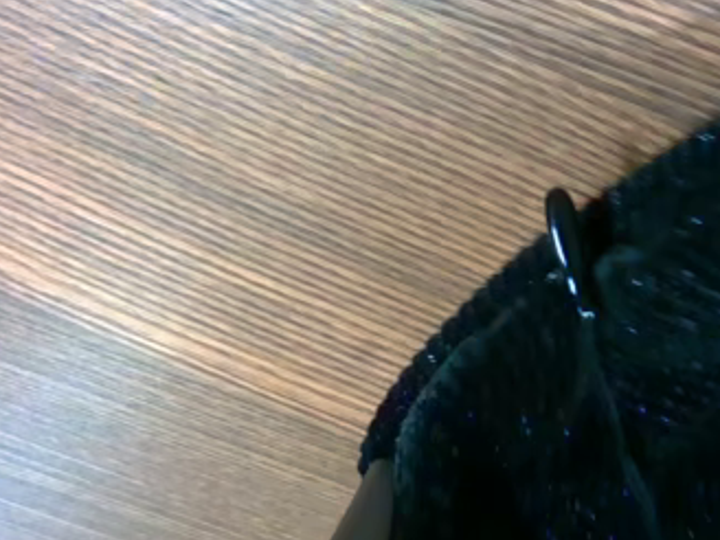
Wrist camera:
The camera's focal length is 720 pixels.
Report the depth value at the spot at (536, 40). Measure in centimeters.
10.5

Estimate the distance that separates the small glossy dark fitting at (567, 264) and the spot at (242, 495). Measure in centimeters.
12.3

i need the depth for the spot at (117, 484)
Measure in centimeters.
21.1

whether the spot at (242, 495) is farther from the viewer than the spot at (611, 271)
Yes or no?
Yes

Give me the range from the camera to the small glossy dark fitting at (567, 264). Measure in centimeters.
11.3

